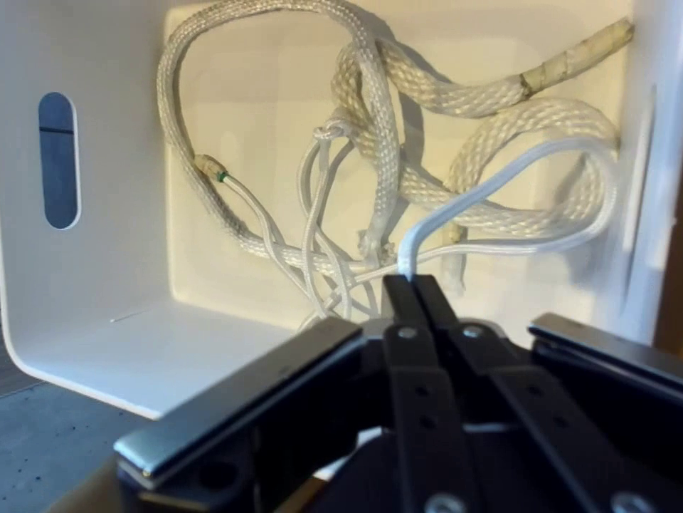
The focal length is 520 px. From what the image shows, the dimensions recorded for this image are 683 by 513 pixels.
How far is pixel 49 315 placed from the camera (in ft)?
1.253

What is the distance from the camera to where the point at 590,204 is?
0.319 metres

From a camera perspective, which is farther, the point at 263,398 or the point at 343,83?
the point at 343,83

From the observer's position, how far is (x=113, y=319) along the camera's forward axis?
0.435 m

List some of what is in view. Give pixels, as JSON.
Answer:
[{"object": "thin white cord", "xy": [486, 189]}]

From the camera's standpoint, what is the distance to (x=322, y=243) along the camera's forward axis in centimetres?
41.7

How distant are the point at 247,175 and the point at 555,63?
0.821 ft

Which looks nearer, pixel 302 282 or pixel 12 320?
pixel 12 320

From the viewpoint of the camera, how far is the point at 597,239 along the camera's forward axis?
0.324 meters

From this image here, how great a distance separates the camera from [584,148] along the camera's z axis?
314mm

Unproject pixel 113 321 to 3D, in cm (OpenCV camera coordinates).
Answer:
(-19.3, 5.5, 43.5)

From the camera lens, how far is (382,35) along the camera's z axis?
376mm

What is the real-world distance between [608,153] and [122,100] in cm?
36.5

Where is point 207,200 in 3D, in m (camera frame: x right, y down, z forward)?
(-0.120, -0.050, 0.462)

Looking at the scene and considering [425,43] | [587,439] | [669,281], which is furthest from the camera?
[425,43]

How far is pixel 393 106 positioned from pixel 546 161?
0.113 meters

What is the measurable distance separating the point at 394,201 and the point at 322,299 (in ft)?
0.340

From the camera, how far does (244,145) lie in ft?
1.463
